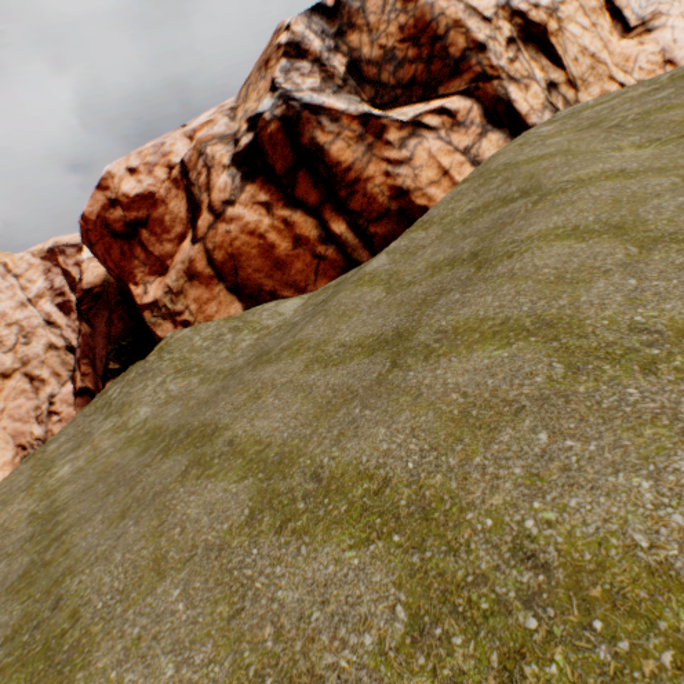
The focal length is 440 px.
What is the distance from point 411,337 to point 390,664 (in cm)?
540

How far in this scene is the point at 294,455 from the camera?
6.59 meters

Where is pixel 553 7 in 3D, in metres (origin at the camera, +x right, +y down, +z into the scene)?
(10.40, -16.42, 20.23)

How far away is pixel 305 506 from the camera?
5.30 meters

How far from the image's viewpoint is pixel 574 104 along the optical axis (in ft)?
67.3

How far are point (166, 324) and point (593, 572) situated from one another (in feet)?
79.9

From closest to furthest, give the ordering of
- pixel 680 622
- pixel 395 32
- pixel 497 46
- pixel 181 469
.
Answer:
pixel 680 622 < pixel 181 469 < pixel 497 46 < pixel 395 32

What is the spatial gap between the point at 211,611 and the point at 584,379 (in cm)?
443

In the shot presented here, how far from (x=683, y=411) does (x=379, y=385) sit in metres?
4.06

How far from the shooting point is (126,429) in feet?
57.0

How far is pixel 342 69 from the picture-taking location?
21.7 m

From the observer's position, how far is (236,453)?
7749mm

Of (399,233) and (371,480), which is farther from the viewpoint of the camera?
(399,233)

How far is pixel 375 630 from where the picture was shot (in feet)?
11.0

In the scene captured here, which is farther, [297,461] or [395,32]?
[395,32]

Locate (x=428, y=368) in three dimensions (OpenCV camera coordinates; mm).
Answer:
(1280, 381, 6450)

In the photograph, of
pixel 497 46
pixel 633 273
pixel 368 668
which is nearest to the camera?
pixel 368 668

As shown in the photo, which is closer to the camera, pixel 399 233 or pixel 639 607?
pixel 639 607

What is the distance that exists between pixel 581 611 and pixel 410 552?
1427 mm

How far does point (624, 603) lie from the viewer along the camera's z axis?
8.62ft

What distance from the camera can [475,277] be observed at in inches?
338

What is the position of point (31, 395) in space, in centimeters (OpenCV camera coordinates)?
(-3426, 571, 5125)

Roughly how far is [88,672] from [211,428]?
5067mm
